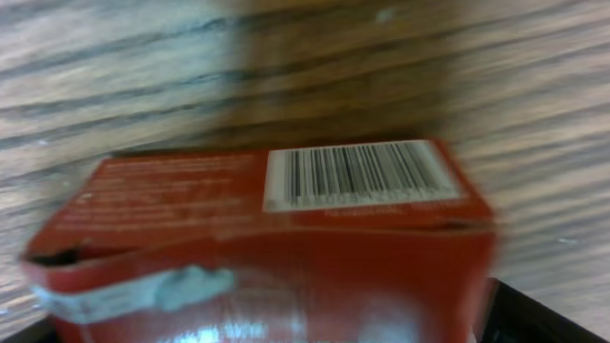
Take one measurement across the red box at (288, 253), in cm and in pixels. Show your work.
Real span ≈ 7.1 cm
Edges: (22, 253), (492, 253)
Span in pixels = 492 - 22 = 470 px
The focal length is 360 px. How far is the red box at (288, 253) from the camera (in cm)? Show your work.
Distance from the camera = focal length × real span / span in pixels = 360 × 7.1 / 470 = 5.4 cm
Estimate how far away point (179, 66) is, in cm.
7.0
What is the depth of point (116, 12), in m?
0.066
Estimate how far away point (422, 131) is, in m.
0.077
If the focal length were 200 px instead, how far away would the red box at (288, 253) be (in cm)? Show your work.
Distance from the camera = focal length × real span / span in pixels = 200 × 7.1 / 470 = 3.0 cm
